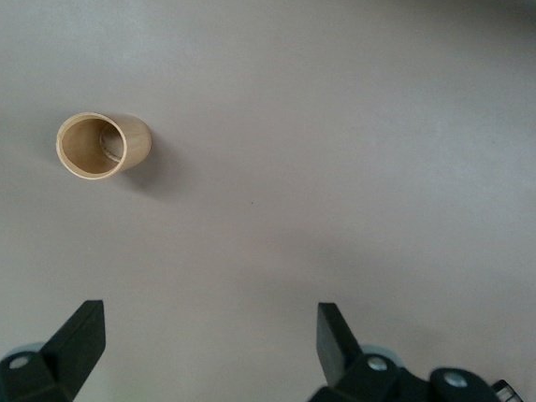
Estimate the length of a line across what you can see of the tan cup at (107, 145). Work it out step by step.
True size ≈ 13.1 cm
Edge pixels: (56, 145), (150, 145)
Size in pixels = 150 - 56 = 94 px
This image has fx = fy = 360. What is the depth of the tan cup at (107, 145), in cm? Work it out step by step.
Distance from the camera = focal length × true size / size in pixels = 360 × 13.1 / 94 = 50.2 cm
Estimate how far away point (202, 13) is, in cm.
52.4
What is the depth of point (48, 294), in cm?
59.6
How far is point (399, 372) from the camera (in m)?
0.10
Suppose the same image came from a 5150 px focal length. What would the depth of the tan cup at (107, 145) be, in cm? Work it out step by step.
Distance from the camera = focal length × true size / size in pixels = 5150 × 13.1 / 94 = 717.7 cm
